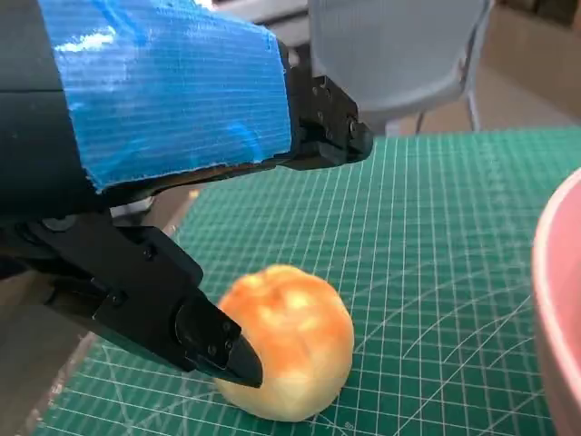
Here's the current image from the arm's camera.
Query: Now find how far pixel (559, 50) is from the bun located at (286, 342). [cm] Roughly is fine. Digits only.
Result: 261
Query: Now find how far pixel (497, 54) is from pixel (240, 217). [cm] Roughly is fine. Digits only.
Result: 248
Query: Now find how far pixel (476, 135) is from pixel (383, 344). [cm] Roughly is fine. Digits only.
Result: 23
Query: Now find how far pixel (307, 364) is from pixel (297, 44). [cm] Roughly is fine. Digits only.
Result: 101
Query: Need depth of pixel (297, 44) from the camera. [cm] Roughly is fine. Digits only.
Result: 99
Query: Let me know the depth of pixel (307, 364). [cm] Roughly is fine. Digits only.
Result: 15
